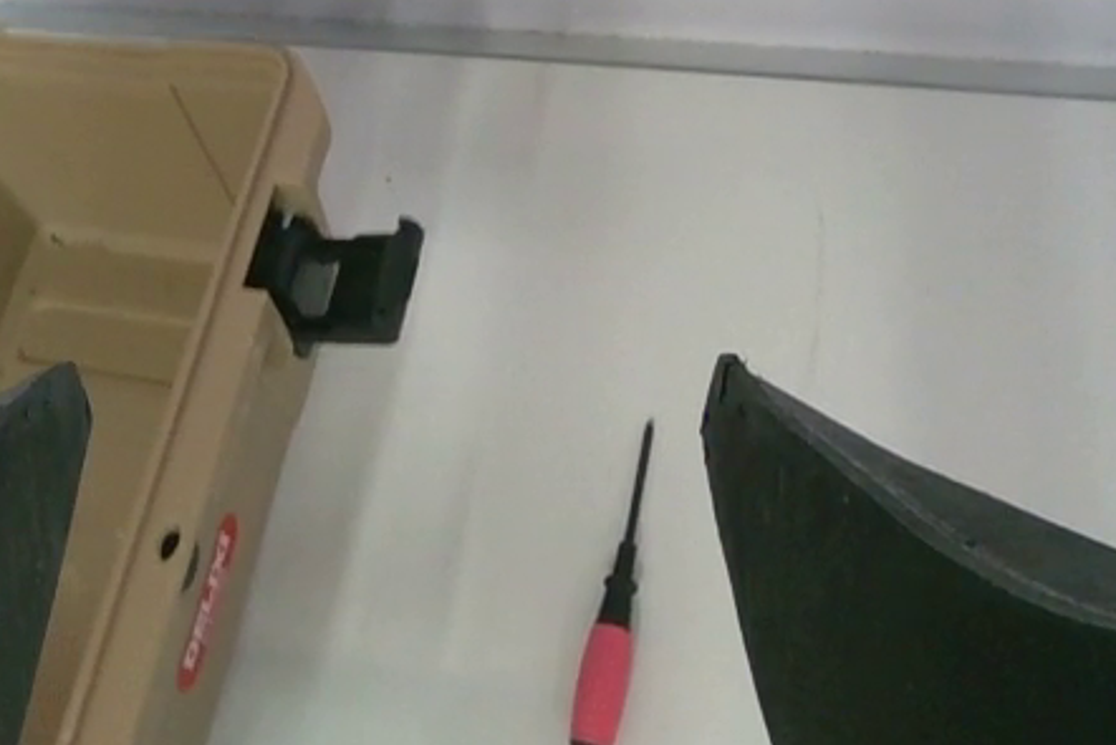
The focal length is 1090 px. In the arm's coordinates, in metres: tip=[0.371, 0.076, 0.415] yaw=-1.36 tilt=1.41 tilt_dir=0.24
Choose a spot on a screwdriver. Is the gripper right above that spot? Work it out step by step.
Screwdriver: pixel (607, 655)
Spot straight below the gripper: (552, 735)
Gap right in the picture: about 0.028 m
Gap up in the picture: about 0.031 m
Picture right, in the arm's axes = (cos(yaw), sin(yaw)) = (cos(-1.36), sin(-1.36)) = (0.209, -0.978)
Picture up, in the arm's axes = (-sin(yaw), cos(yaw)) = (0.978, 0.209)
Move = gap right * picture right + gap up * picture up = 0.028 * (0.209, -0.978) + 0.031 * (0.978, 0.209) = (0.036, -0.021) m
Target = tip + move = (0.371, 0.076) + (0.036, -0.021) = (0.407, 0.055) m
Distance to move = sqrt(0.036^2 + (-0.021)^2) = 0.042 m
Lined up (within 0.02 m)? 0.042 >= 0.02, so no
